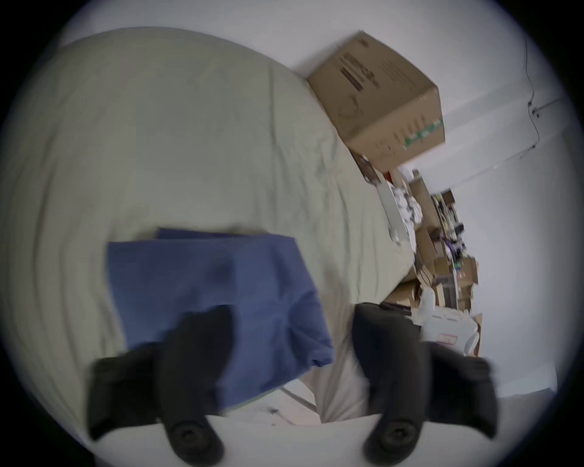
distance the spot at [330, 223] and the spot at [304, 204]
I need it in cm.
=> Close to 7.8 centimeters.
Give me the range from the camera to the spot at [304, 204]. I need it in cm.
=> That's 33.4 centimeters.
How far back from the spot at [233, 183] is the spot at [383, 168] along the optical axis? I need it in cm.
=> 68.7 centimeters more distance.
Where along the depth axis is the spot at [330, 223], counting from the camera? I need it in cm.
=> Around 37.1 centimeters.
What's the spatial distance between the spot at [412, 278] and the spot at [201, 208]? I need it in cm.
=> They're about 137.4 centimeters apart.
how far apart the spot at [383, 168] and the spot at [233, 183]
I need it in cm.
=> They're about 100.3 centimeters apart.
